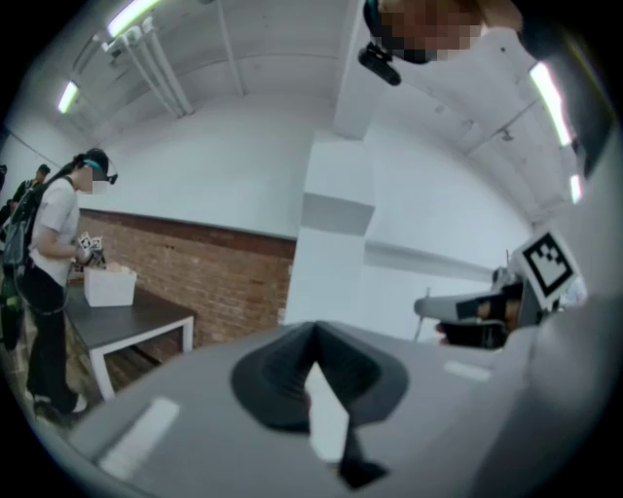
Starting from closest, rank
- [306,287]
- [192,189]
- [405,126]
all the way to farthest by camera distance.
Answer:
[306,287] < [192,189] < [405,126]

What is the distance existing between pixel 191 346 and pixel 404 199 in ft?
6.614

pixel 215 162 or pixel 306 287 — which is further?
pixel 215 162

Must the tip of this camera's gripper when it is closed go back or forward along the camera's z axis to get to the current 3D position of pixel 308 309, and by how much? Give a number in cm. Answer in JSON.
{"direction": "forward", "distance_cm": 67.6}

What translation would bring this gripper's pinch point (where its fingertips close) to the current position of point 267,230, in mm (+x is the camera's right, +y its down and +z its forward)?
(-296, -166, 799)

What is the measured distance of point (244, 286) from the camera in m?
0.961

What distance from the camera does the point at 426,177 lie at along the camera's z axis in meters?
1.107

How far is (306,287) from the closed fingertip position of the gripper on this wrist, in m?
0.721

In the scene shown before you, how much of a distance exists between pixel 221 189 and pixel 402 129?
1936 millimetres

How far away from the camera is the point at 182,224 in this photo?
1.002 metres

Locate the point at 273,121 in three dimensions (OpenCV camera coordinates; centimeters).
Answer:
(-37.1, -120.0, 110.6)

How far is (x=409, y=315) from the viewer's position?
997 mm

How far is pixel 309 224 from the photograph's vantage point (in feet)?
2.837

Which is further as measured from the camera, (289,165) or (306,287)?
(289,165)

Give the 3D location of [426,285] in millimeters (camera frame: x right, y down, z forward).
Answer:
(989, 328, 1059)

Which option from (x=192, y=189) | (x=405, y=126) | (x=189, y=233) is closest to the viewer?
(x=192, y=189)

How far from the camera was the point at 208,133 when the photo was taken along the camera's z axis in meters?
1.036

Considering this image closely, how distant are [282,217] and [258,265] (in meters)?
0.378

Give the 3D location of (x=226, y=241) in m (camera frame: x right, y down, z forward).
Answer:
(-0.645, -0.045, 1.009)

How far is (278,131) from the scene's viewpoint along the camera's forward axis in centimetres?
107.9

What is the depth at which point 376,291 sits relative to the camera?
1017 millimetres

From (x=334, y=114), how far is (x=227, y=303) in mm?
1978

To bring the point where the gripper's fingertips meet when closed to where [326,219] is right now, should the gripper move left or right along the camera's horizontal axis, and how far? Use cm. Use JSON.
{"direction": "right", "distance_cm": 7.5}

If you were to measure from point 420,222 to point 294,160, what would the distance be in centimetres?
108.8

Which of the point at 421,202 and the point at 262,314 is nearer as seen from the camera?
the point at 262,314

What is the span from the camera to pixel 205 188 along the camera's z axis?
928 millimetres

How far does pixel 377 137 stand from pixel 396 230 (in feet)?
3.126
